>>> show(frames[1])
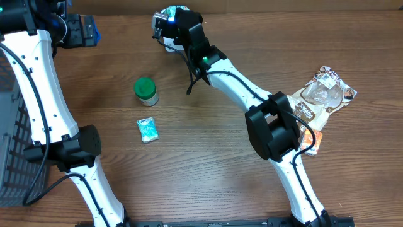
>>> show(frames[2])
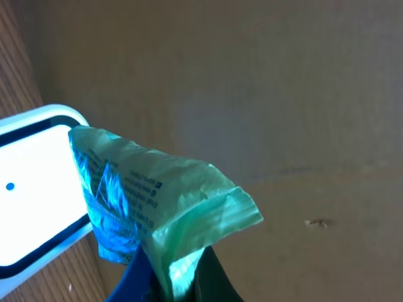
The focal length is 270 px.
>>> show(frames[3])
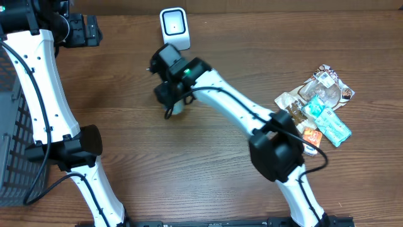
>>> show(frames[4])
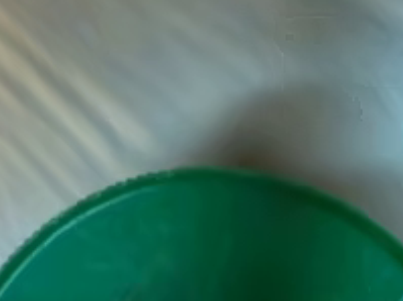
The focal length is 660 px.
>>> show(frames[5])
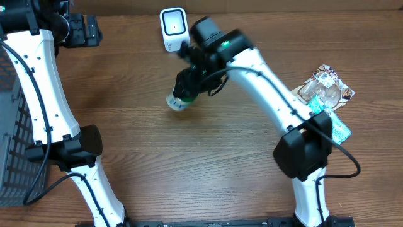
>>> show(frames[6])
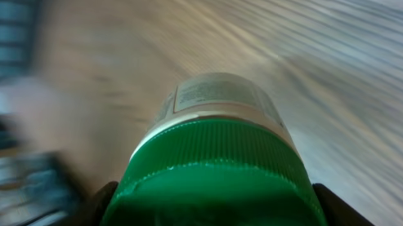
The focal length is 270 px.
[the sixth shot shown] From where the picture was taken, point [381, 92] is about 19.3 centimetres away.
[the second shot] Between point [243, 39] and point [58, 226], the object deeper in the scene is point [243, 39].
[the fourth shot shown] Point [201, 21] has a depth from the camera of 17.8 centimetres.
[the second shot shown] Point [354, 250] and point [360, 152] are 7.6 centimetres apart.
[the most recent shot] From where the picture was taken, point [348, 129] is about 21.2 centimetres away.
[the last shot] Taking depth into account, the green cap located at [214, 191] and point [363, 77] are 18.7 centimetres apart.
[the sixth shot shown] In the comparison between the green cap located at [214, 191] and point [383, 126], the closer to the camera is the green cap located at [214, 191].
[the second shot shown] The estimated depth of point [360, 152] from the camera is 19.8 centimetres.
